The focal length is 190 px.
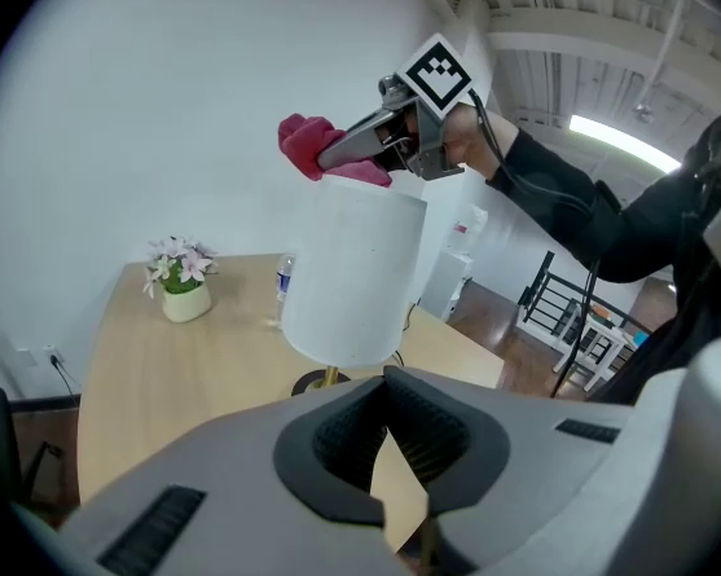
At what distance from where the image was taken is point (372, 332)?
0.186m

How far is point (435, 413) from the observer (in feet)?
0.225

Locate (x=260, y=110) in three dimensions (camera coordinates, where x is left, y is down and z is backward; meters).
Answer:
(0.413, -0.683, -0.554)

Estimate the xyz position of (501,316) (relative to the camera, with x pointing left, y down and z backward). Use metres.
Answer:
(-2.406, 0.534, -2.859)

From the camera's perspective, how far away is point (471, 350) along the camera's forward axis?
1.975ft

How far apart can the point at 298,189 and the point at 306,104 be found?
0.394 metres

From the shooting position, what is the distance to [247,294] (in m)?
0.602

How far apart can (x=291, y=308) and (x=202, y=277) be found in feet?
1.142

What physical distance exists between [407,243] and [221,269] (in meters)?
0.774

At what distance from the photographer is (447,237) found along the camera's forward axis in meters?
1.645

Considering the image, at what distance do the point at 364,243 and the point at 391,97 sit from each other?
0.178 m

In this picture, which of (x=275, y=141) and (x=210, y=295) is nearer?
(x=210, y=295)

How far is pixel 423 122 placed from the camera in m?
0.147

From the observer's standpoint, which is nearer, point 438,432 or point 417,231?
point 438,432

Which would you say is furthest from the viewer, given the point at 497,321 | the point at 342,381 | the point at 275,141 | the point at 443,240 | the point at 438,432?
the point at 497,321

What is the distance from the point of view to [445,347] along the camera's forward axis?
1.956ft

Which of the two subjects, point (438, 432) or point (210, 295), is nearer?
point (438, 432)

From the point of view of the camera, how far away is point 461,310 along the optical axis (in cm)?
277.9

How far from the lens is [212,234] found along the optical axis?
2.290 feet

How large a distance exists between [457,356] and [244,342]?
607mm

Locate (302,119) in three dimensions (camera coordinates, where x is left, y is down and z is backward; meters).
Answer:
(0.067, -0.179, -0.164)

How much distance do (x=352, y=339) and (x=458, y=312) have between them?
2925 millimetres

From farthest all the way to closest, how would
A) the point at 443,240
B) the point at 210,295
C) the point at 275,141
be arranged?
the point at 443,240 → the point at 275,141 → the point at 210,295
